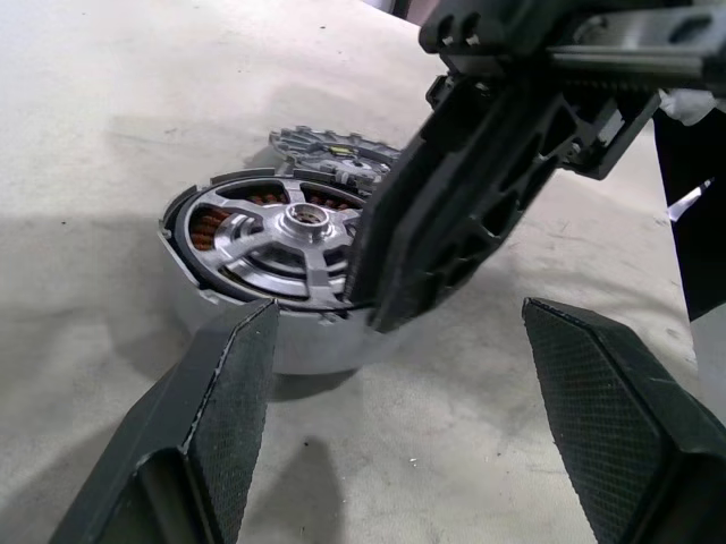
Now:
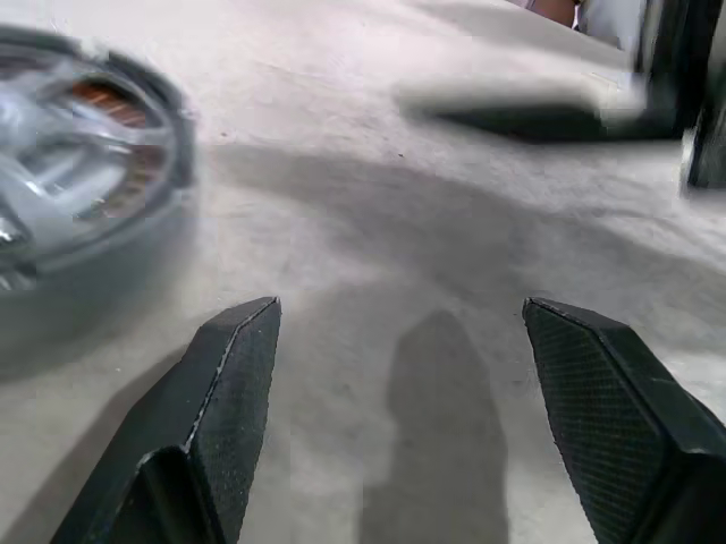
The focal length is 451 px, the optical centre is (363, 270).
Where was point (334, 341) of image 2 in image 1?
hidden
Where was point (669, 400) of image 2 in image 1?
on the gripper
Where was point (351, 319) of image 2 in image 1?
hidden
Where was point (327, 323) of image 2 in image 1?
hidden
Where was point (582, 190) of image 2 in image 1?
hidden
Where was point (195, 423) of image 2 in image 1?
on the gripper
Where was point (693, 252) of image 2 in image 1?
hidden
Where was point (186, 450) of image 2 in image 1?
on the gripper
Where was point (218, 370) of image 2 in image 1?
on the gripper
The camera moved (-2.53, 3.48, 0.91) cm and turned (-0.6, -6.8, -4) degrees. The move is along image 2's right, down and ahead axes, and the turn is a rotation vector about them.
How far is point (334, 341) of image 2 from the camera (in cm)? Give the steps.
In image 1: hidden, so can't triangulate
Depth: about 11.2 cm
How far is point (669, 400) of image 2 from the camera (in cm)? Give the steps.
In image 1: it moves with the camera, so can't triangulate
Depth: about 6.2 cm
